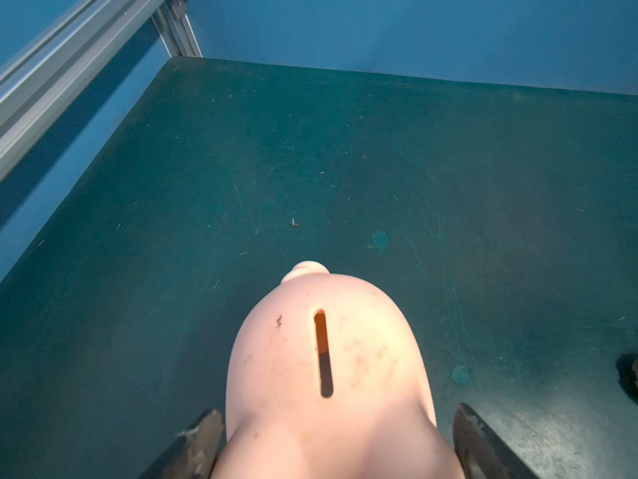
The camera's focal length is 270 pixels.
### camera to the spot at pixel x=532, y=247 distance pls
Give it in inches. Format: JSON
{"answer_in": 8}

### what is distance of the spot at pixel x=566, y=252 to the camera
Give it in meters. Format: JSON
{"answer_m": 0.21}

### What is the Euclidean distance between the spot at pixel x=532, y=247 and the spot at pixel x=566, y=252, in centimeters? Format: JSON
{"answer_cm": 3}

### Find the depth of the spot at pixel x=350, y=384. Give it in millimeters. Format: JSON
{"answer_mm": 91}

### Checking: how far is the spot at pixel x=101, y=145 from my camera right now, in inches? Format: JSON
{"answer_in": 12}

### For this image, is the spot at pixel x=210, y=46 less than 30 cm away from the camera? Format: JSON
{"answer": false}

